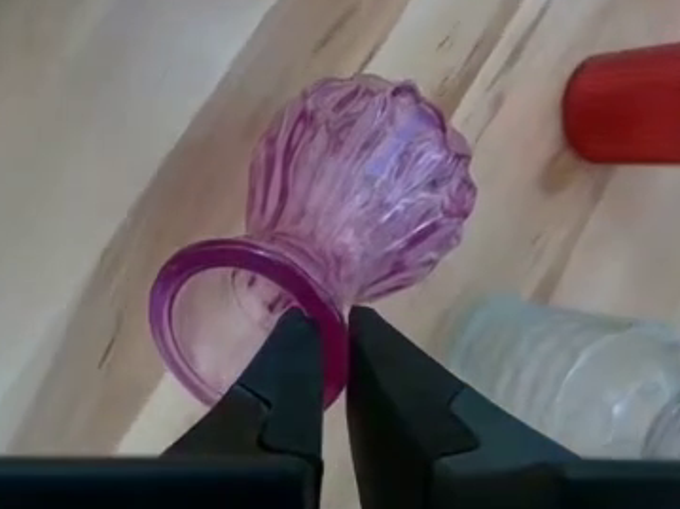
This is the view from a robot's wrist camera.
i need the depth for the spot at pixel column 419, row 27
Measure in centimetres. A rough figure will do.
=> 25
Can you estimate how far the small pink ribbed vase at column 364, row 195 is from the spot at pixel column 608, row 48, in centimetres? A rough figure will do.
=> 22
Of the two, the spot at pixel column 608, row 48 and the small pink ribbed vase at column 364, row 195, which one is farther back?
=> spot at pixel column 608, row 48
Depth to the spot at pixel column 139, row 188, please. Measure in centimetres. A rough figure will do.
=> 20
Can you measure the spot at pixel column 178, row 6 to the spot at pixel column 357, row 246, in centimetres? A rough figure will do.
=> 12
i need the depth for the spot at pixel column 250, row 405
Measure in centimetres. A rough figure will do.
=> 7
